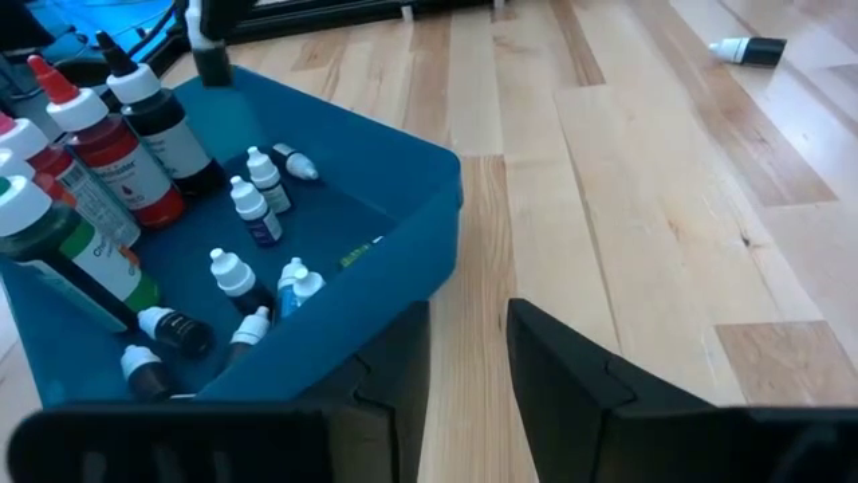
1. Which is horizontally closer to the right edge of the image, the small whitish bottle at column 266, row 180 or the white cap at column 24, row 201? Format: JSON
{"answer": "the small whitish bottle"}
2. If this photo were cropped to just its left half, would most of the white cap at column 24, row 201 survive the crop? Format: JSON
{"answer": "yes"}
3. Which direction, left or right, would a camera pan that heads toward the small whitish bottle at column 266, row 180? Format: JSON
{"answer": "left"}
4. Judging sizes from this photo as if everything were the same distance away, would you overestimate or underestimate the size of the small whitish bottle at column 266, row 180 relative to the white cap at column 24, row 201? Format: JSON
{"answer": "underestimate"}
